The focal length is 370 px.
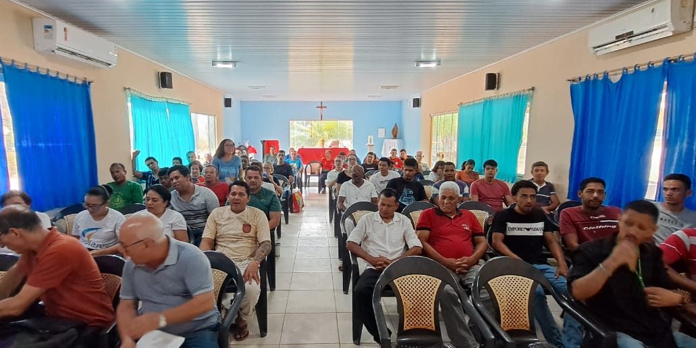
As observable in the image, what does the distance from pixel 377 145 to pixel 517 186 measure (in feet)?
37.4

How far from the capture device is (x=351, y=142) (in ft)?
47.7

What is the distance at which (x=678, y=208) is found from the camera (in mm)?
3008

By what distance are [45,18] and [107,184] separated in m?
1.73

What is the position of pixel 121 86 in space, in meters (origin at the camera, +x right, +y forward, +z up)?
(-3.26, 5.15, 1.26)

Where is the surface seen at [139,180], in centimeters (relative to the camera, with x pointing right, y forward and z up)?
(-323, 552, -10)

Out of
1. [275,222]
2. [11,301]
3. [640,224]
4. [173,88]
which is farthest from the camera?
[173,88]

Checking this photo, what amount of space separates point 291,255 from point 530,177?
363 cm

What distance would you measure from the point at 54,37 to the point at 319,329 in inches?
146

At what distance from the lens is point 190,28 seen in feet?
13.6

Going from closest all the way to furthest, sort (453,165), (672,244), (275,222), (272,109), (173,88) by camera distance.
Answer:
(672,244) → (275,222) → (453,165) → (173,88) → (272,109)

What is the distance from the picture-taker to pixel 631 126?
364cm

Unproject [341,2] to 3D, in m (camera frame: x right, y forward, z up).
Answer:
(-0.07, 3.37, 1.57)

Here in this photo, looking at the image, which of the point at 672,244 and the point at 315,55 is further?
the point at 315,55

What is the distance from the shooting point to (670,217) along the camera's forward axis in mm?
3044

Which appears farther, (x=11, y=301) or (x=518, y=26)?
(x=518, y=26)

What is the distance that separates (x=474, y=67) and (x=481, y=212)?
393 cm

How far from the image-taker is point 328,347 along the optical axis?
2682 millimetres

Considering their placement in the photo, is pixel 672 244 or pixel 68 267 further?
pixel 672 244

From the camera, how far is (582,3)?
3472mm

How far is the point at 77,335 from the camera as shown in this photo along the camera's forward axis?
1.69 metres

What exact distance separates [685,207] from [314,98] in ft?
37.0

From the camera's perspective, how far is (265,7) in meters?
3.46
